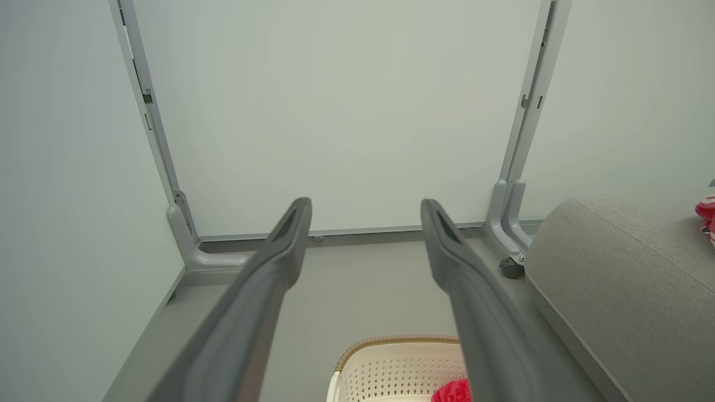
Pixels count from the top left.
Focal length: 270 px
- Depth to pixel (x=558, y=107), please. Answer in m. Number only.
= 0.776
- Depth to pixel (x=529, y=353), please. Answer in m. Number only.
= 0.056
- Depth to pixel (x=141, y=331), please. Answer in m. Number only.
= 0.521
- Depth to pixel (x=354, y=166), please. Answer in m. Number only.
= 0.779
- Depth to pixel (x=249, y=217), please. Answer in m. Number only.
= 0.808
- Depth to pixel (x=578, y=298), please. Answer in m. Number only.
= 0.505
